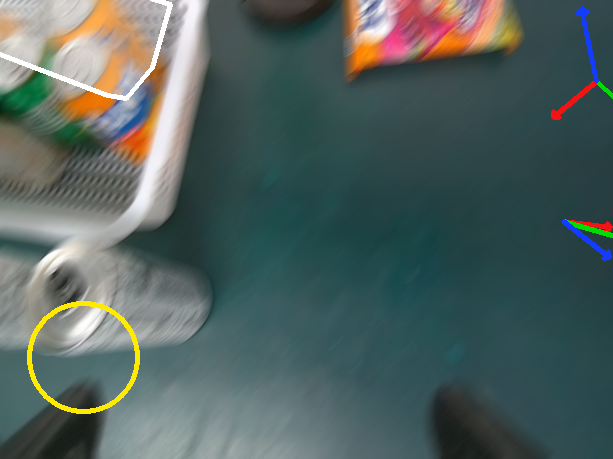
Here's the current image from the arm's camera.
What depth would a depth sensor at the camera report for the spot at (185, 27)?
26.9 cm.

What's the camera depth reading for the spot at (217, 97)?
37.6 cm.

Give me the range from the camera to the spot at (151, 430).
29.7 cm.

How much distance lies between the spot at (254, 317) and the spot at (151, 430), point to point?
12.9 cm.

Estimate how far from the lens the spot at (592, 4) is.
37.3 cm.

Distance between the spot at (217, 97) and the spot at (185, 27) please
10.8 cm.

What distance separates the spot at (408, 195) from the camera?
33.6 cm.

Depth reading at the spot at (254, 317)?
31.6 cm.

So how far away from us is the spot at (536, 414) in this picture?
29.0 cm.

